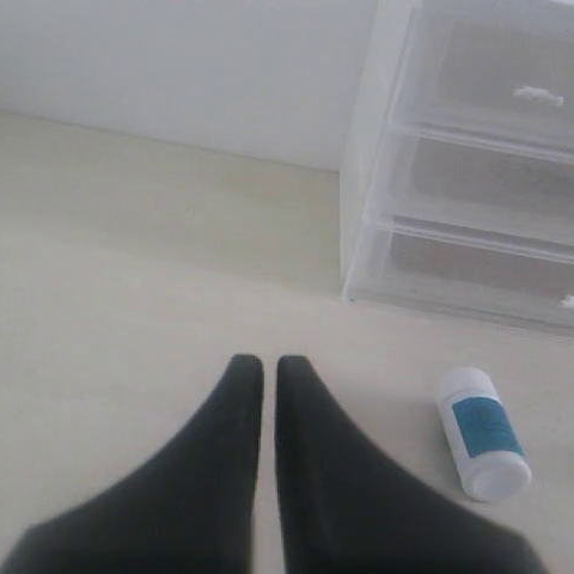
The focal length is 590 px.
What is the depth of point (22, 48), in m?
0.65
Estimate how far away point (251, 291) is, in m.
0.46
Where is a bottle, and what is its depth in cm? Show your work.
Position in the image: (494, 471)
Edge pixels: (452, 370), (504, 497)
Span in the image = √((504 − 452)² + (497 − 370)²) = 137 px
Real span ≈ 7.8 cm
Distance = focal length × real span / span in the image = 590 × 7.8 / 137 = 33.6 cm
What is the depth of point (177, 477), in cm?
6.9
